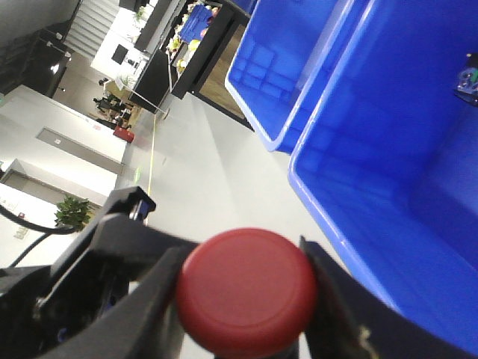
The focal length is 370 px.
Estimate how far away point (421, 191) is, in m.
0.436
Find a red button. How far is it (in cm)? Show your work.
Pixel: (246, 292)
Edge pixels: (175, 293), (317, 293)
Apparent span = 317 - 175 = 142 px
Actual span ≈ 3.5 cm
Distance from the camera = focal length · actual span / apparent span = 370 · 3.5 / 142 = 9.1 cm
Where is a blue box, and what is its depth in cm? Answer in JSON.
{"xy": [388, 188], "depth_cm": 44.2}
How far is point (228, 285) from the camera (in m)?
0.092
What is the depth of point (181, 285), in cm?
9.3
